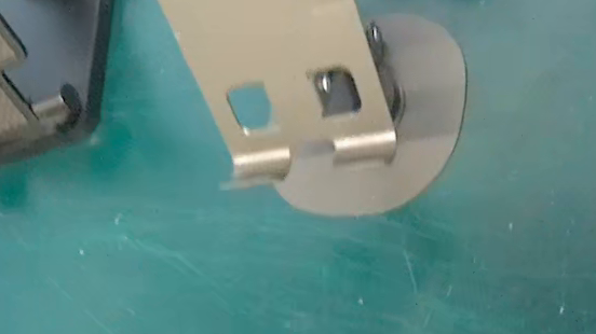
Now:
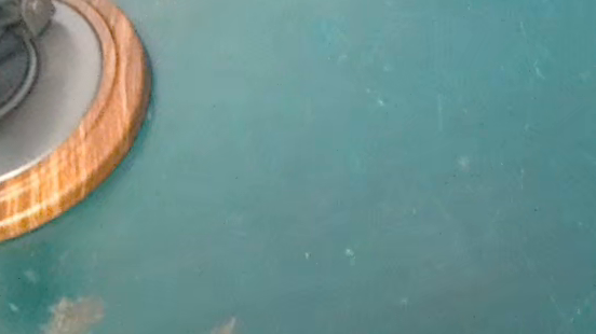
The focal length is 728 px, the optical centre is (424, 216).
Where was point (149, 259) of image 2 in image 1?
out of view
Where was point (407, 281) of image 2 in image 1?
out of view
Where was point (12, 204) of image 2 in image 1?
out of view
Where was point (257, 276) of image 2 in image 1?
out of view
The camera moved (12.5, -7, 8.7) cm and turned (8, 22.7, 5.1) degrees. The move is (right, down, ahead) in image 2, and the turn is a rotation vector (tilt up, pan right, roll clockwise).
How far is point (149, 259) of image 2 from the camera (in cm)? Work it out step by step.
In image 1: out of view, so can't triangulate
Depth ≈ 20.0 cm
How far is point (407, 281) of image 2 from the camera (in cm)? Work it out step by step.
In image 1: out of view, so can't triangulate
Depth ≈ 19.5 cm
